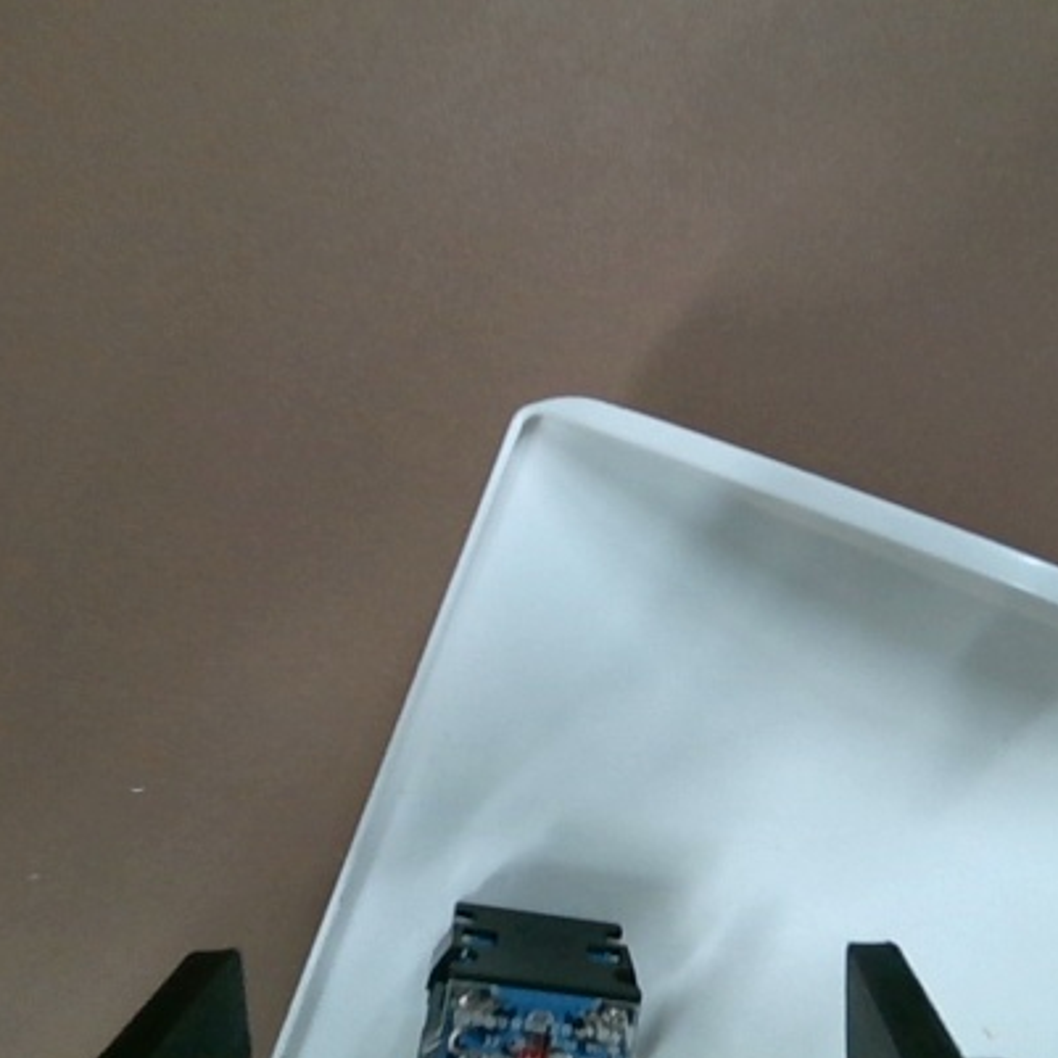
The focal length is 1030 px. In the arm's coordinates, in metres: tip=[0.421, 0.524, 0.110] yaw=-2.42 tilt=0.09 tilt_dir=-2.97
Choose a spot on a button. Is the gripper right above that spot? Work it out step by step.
Button: pixel (526, 1048)
Going straight down, the gripper lands at: (542, 889)
Gap right in the picture ≈ -0.003 m
Gap up in the picture ≈ -0.016 m
Picture right, in the arm's axes = (cos(yaw), sin(yaw)) = (cos(-2.42), sin(-2.42)) = (-0.751, -0.661)
Picture up, in the arm's axes = (-sin(yaw), cos(yaw)) = (0.661, -0.751)
Move = gap right · picture right + gap up · picture up = -0.003 · (-0.751, -0.661) + (-0.016) · (0.661, -0.751) = (-0.008, 0.014) m
Target = tip + move = (0.421, 0.524) + (-0.008, 0.014) = (0.413, 0.538) m
Length of the move = √((-0.008)² + 0.014²) = 0.016 m
Lined up (within 0.02 m)? 0.016 < 0.02, so yes
